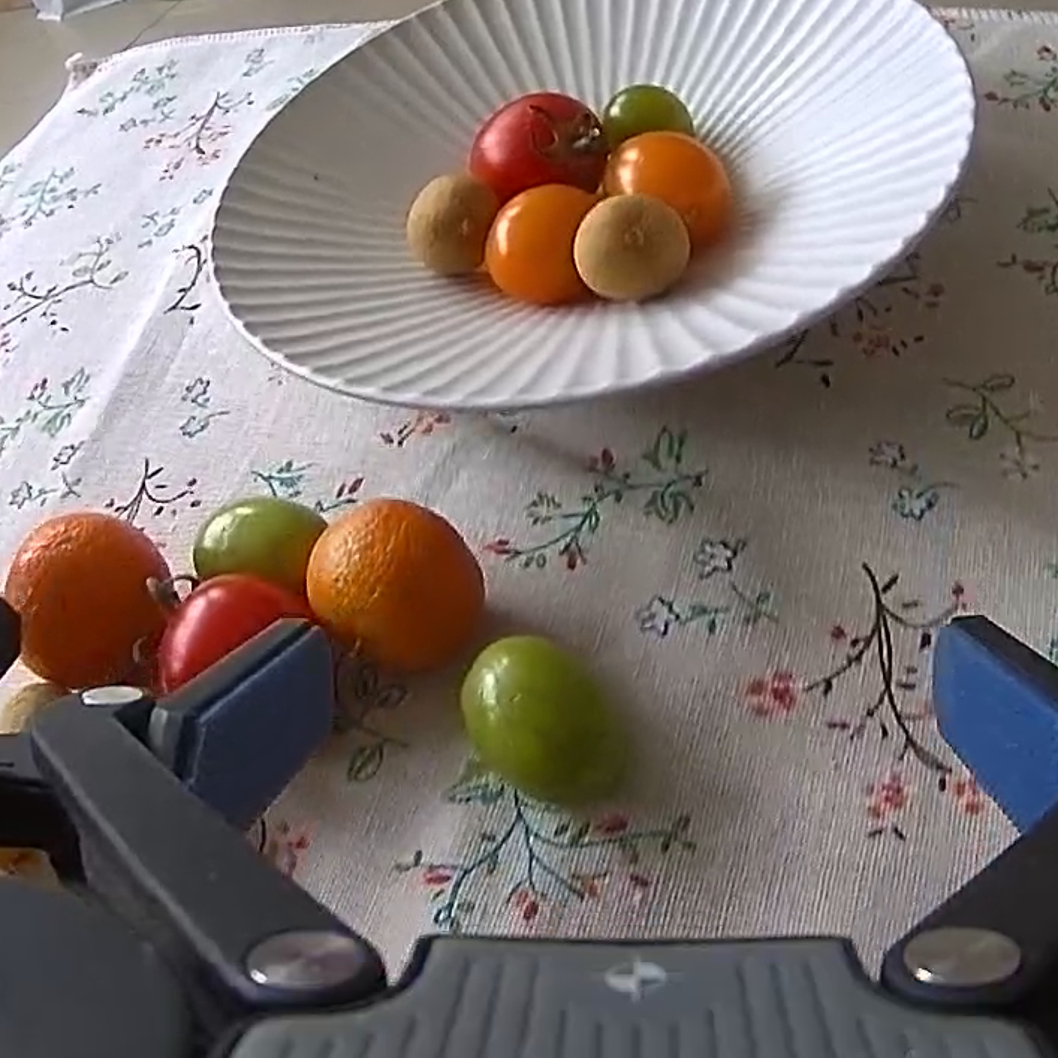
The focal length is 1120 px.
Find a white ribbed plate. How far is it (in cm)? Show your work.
Position in the image: (828, 90)
Edges: (214, 271), (971, 82)
Apparent span = √((971 − 214)² + (271 − 82)²) = 780 px
True span ≈ 19.9 cm
Depth = focal length × true span ÷ apparent span = 1120 × 19.9 ÷ 780 = 28.6 cm
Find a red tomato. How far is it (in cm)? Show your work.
Position in the image: (545, 138)
Edges: (469, 154), (603, 137)
Apparent span = √((603 − 469)² + (154 − 137)²) = 135 px
True span ≈ 3.7 cm
Depth = focal length × true span ÷ apparent span = 1120 × 3.7 ÷ 135 = 30.7 cm
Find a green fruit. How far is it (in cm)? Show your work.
Position in the image: (545, 732)
Edges: (475, 658), (610, 792)
Apparent span = √((610 − 475)² + (792 − 658)²) = 190 px
True span ≈ 3.5 cm
Depth = focal length × true span ÷ apparent span = 1120 × 3.5 ÷ 190 = 20.6 cm
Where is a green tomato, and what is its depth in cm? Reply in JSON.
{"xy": [644, 111], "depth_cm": 30.6}
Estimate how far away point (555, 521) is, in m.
0.247
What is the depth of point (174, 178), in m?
0.396
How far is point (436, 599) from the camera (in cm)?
21.2
